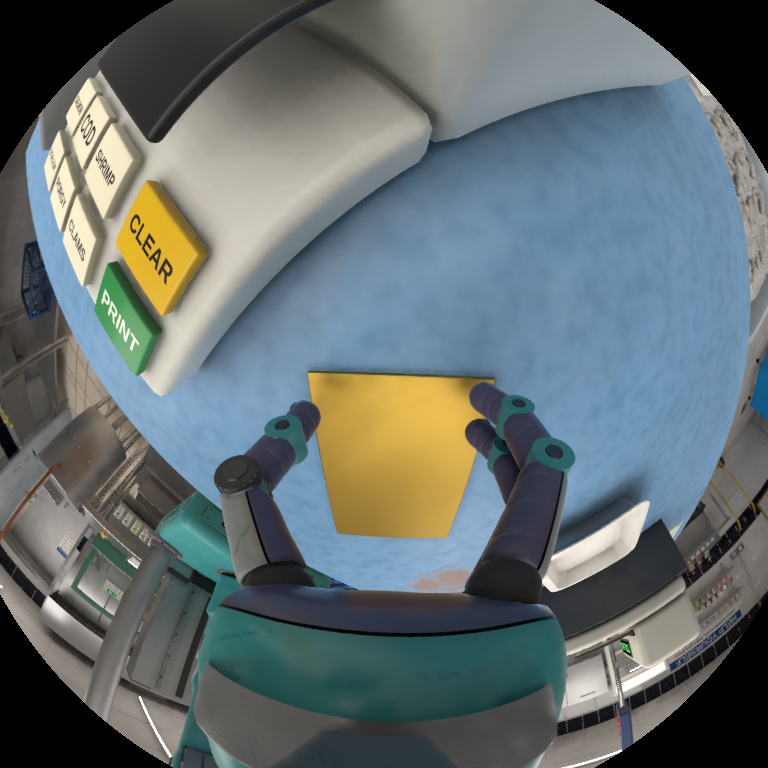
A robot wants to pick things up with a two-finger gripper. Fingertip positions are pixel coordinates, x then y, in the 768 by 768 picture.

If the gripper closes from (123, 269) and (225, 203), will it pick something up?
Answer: No

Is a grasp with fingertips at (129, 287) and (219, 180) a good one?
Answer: No

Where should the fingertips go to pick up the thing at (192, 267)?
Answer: [[122, 218], [214, 292]]

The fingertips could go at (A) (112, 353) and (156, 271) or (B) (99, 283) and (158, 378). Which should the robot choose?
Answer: B

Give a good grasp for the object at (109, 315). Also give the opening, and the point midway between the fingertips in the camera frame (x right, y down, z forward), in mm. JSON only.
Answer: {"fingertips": [[111, 240], [157, 390]], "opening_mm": 83, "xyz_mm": [-124, -33, 82]}

